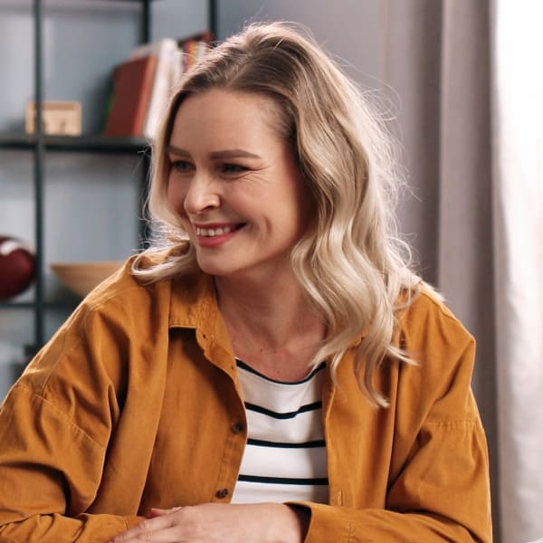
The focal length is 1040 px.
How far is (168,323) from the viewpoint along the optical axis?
1.51m

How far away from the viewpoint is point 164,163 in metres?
1.56

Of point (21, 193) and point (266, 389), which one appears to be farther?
point (21, 193)

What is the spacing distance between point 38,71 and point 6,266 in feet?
2.22

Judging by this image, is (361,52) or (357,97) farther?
(361,52)

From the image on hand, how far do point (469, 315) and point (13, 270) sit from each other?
1.70 meters

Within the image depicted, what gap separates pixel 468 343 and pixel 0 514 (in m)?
0.72

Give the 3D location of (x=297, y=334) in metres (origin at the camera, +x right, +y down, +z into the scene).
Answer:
(0.04, 0.10, 1.59)

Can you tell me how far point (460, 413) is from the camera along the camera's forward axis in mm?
1535

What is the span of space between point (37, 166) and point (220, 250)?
2231 millimetres

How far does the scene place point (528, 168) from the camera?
2.23 metres

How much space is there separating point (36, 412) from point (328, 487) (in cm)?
43

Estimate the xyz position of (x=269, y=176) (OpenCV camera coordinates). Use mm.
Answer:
(-3, -133, 1452)

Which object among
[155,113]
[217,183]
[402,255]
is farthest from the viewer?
[155,113]

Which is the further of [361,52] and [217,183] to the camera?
[361,52]

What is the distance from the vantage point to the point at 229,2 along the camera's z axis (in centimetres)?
371

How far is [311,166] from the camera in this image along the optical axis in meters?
1.47

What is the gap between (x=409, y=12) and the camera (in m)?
2.64

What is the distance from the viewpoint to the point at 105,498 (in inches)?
57.7

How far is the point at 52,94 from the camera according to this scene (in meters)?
3.88

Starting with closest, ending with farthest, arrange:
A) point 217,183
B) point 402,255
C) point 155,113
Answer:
point 217,183 → point 402,255 → point 155,113

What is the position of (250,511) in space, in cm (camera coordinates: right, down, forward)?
(-3, 32, 139)

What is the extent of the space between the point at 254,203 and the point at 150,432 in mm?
353
